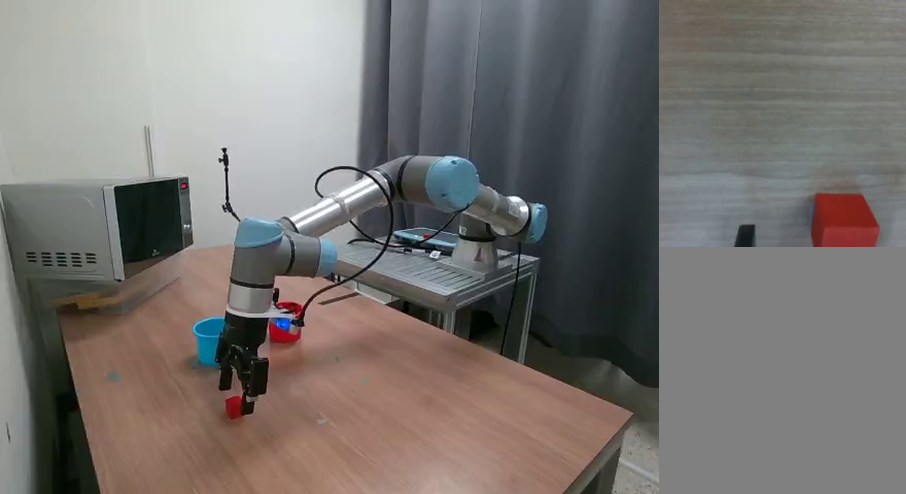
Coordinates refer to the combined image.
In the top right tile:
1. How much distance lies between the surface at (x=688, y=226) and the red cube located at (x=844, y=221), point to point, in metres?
Estimated: 0.082 metres.
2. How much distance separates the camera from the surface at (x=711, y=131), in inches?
5.9 inches or so.
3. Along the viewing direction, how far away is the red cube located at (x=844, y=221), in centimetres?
About 14.5 centimetres from the camera.
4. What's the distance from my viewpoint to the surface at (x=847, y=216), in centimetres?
About 14.9 centimetres from the camera.
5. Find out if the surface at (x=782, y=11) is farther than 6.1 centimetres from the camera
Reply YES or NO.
YES
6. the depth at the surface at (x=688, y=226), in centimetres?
16.8 centimetres, roughly.
